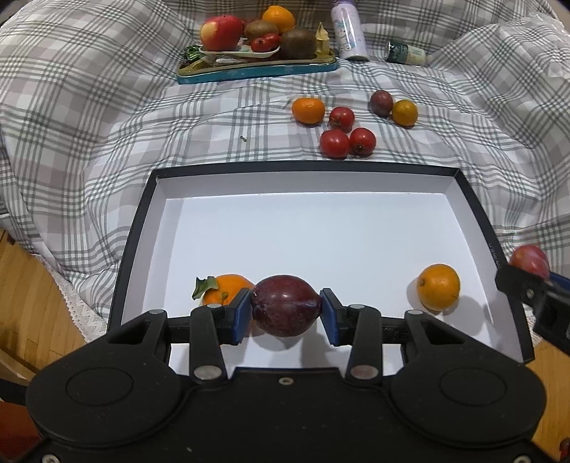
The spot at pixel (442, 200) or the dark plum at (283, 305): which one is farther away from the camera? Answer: The spot at pixel (442, 200) is farther.
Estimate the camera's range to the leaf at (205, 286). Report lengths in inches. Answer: 6.8 in, roughly.
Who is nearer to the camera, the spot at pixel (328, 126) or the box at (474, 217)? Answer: Looks like the box at (474, 217).
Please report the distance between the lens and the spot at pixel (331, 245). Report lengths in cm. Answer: 23.7 cm from the camera.
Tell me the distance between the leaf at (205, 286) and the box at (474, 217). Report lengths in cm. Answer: approx 26.1 cm
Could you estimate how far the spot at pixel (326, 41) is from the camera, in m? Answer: Looks like 0.394 m.
